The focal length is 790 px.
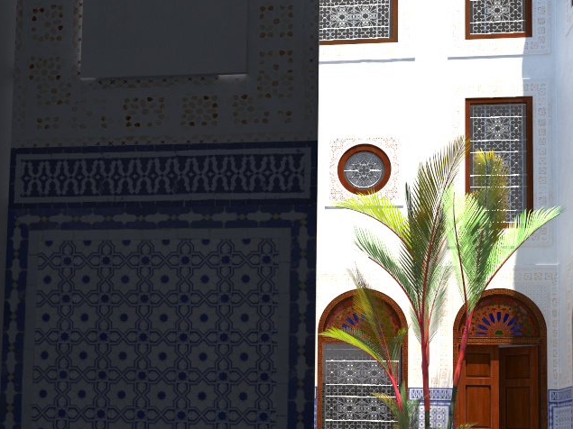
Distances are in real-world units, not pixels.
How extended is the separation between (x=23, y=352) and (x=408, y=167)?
5.13m

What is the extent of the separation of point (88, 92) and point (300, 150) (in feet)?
1.12

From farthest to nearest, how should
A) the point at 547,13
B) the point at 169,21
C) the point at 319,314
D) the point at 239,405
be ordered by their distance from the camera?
the point at 547,13
the point at 319,314
the point at 169,21
the point at 239,405

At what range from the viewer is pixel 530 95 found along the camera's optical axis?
20.4 ft

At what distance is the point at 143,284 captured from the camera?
3.86 ft

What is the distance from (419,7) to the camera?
6.44 metres

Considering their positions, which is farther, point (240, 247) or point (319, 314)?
point (319, 314)

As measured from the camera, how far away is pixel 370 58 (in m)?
6.34

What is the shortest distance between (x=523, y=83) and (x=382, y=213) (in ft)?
5.60

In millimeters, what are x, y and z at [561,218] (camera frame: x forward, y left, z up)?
(5837, -1920, -49)

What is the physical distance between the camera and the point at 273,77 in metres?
1.26

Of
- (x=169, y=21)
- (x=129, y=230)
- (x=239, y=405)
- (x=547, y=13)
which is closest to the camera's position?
(x=239, y=405)

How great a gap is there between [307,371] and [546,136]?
5.36 metres

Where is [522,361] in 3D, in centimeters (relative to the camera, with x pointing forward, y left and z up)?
(573, -170, -105)

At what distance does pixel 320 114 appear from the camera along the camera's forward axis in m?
6.24

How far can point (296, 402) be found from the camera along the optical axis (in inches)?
44.0

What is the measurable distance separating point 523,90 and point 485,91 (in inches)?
10.5

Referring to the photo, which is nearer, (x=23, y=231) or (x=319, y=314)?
(x=23, y=231)

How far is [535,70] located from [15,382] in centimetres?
571

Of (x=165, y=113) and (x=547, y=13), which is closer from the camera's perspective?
(x=165, y=113)

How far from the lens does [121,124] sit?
1.25 m

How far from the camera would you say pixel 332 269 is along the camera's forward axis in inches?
232

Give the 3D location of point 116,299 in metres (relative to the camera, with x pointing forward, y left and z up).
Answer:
(1.17, 0.25, -0.12)
